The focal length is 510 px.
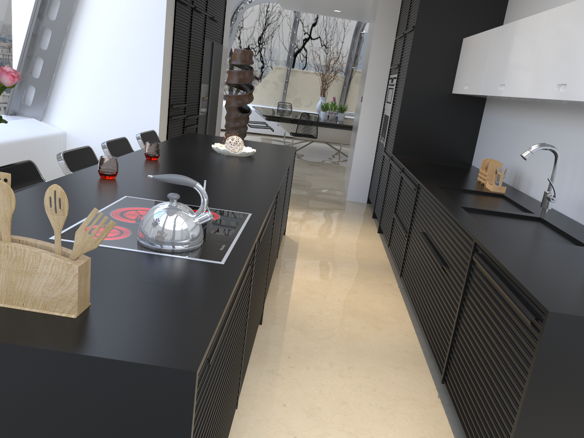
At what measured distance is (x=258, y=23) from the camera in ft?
39.9

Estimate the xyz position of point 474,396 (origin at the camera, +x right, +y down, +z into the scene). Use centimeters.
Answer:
(75, 73, 207)

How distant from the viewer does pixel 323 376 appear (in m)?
2.60

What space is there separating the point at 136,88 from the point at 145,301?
14.0 feet

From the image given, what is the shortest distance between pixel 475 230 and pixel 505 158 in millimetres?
2113

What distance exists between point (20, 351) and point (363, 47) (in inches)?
506

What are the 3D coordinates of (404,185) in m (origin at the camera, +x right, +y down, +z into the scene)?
(0.95, -0.28, 4.30)

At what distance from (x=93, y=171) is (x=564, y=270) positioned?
7.33ft

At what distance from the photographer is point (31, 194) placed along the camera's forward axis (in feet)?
6.74

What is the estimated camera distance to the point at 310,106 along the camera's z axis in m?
13.4

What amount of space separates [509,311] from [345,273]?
226 cm

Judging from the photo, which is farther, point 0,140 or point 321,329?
point 0,140

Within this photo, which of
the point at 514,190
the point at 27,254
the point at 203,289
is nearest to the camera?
the point at 27,254

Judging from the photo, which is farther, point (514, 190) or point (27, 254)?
point (514, 190)

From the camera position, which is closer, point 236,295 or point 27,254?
point 27,254

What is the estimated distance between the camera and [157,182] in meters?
2.56

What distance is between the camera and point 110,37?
4.98m

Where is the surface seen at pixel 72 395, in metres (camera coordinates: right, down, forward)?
(-0.45, 0.36, 1.04)

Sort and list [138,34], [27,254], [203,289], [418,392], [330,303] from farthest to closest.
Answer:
[138,34] → [330,303] → [418,392] → [203,289] → [27,254]

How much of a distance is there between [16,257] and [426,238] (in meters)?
2.58

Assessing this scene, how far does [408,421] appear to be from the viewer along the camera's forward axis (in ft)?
7.64

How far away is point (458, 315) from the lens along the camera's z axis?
2.41 meters

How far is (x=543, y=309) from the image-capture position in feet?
5.23
